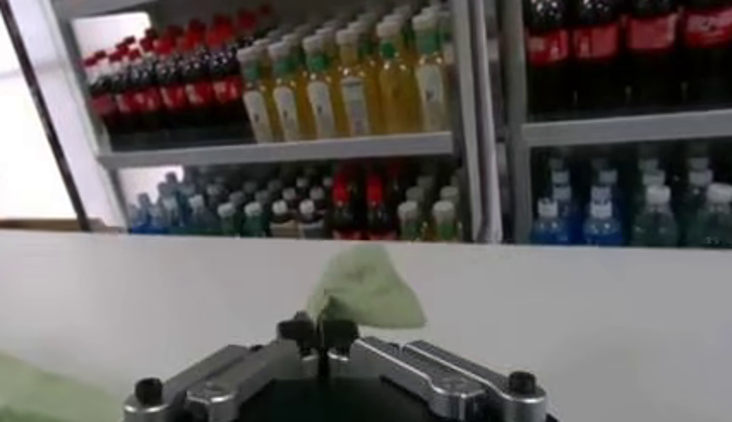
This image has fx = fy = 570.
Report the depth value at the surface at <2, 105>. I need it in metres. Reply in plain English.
The range from the camera to the surface at <2, 105> is 2.361 m.
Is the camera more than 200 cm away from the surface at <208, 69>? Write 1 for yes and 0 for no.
0
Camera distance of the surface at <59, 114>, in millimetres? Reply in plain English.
The range from the camera to the surface at <59, 114> is 2255 mm.
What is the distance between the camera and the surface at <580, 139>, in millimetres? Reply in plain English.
The range from the camera to the surface at <580, 139> is 948 mm.
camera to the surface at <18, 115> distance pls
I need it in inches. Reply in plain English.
Measured from the camera, the surface at <18, 115> is 92.7 in away.
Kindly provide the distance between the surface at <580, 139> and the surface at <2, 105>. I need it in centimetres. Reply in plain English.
The estimated distance from the surface at <2, 105> to the surface at <580, 139> is 244.6 cm.
